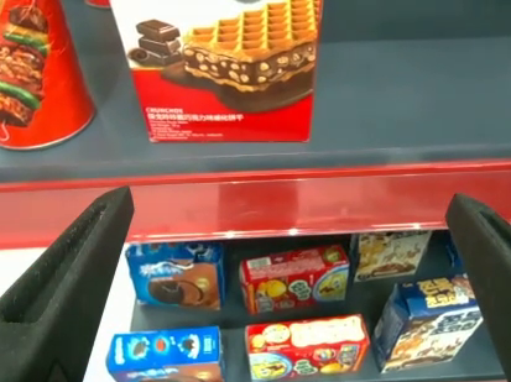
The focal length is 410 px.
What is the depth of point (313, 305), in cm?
57.6
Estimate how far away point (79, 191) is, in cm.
21.9
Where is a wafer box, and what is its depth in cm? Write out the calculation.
Location: (223, 55)
Edges: (133, 71), (313, 71)
Size in pixels = 313 - 133 = 180 px
Actual size ≈ 8.8 cm
Depth = focal length · actual size / size in pixels = 410 · 8.8 / 180 = 20.0 cm
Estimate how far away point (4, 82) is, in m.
0.205
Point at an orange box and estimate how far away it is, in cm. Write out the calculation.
Location: (300, 348)
Edges: (248, 353), (369, 342)
Size in pixels = √((369 - 248)² + (353 - 342)²) = 121 px
Actual size ≈ 14.1 cm
Depth = focal length · actual size / size in pixels = 410 · 14.1 / 121 = 47.8 cm
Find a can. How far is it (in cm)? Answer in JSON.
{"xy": [0, 43], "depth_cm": 19.1}
